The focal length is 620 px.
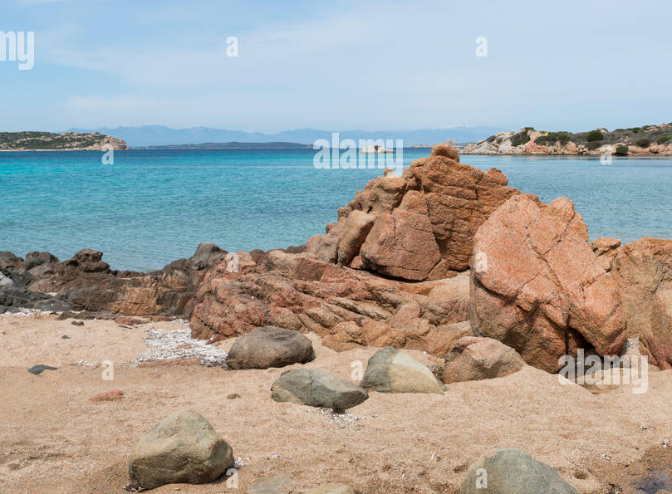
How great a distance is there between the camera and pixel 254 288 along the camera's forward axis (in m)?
11.7

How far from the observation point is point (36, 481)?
5.49 metres

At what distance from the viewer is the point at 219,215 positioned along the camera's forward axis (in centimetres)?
3249

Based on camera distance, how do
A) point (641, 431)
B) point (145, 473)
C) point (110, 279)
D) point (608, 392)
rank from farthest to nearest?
point (110, 279), point (608, 392), point (641, 431), point (145, 473)

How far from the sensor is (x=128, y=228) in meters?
28.0

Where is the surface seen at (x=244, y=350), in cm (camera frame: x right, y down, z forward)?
(-132, 150, 926)

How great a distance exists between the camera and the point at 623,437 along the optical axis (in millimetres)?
6173

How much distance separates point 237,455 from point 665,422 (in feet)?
14.3

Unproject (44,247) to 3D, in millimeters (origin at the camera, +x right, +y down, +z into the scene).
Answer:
(-10959, -7, 23855)

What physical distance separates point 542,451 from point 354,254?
7.19m

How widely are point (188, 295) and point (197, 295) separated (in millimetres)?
930

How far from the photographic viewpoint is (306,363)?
9263 millimetres

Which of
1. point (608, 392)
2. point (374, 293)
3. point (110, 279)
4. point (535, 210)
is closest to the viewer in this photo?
point (608, 392)

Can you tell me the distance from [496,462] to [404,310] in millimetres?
5130

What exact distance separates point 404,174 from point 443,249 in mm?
1824

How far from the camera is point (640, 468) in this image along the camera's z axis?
560 centimetres

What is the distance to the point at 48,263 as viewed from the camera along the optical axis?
1699 centimetres

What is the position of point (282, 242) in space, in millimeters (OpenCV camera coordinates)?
(-2084, -221, 24632)

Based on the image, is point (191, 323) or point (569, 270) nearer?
point (569, 270)

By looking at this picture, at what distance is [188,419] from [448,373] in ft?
11.6

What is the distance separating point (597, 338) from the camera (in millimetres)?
8015

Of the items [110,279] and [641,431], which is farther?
[110,279]

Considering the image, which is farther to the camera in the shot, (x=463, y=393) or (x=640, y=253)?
(x=640, y=253)
